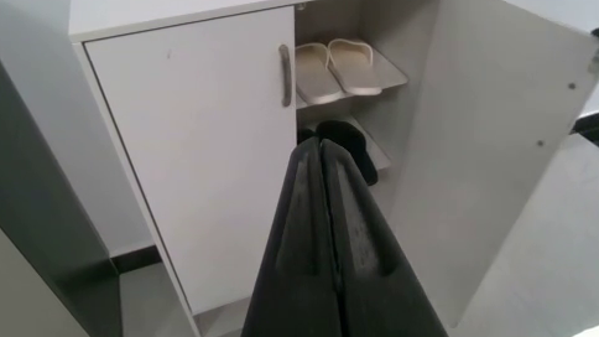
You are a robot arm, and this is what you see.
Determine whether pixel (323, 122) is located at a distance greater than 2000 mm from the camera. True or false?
false
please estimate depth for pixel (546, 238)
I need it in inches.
48.5 in
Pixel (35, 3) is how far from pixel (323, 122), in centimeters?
61.5 cm
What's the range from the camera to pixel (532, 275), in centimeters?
115.5 cm
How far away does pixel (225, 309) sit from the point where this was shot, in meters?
1.053 m
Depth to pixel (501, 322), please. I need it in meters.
1.065 m
